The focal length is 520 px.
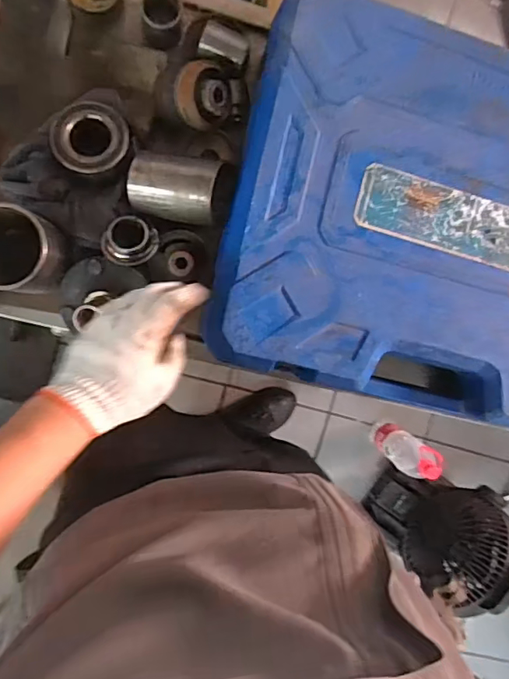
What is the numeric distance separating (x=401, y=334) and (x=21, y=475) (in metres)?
0.40

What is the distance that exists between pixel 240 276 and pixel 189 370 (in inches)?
36.17

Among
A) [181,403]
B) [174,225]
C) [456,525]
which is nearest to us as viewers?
[174,225]

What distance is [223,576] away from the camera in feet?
0.99

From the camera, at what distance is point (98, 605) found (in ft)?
0.95

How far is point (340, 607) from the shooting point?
291 millimetres

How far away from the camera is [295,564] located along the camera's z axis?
1.042 ft

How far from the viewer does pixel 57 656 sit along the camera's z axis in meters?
0.26

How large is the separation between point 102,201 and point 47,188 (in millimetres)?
62

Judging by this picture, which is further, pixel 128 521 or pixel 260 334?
pixel 260 334

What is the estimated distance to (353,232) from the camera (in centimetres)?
55.3

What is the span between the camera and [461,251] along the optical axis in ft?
1.90

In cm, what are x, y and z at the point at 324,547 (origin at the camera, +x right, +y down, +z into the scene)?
(4.4, 13.3, 33.0)

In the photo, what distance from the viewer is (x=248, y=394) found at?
1.42 m

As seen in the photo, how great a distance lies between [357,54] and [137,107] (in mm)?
264

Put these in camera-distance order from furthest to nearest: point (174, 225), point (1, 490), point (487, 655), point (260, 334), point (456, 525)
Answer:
point (487, 655) → point (456, 525) → point (174, 225) → point (260, 334) → point (1, 490)

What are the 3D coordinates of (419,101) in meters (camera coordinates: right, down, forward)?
(0.179, -0.259, 0.563)

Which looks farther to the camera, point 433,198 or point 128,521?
point 433,198

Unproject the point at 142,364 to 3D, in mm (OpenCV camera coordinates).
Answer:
(-94, 21, 437)

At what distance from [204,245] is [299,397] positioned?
36.04 inches

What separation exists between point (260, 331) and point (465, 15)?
1568 mm

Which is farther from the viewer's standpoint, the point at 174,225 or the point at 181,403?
the point at 181,403

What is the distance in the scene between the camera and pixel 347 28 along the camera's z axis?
54.5 cm
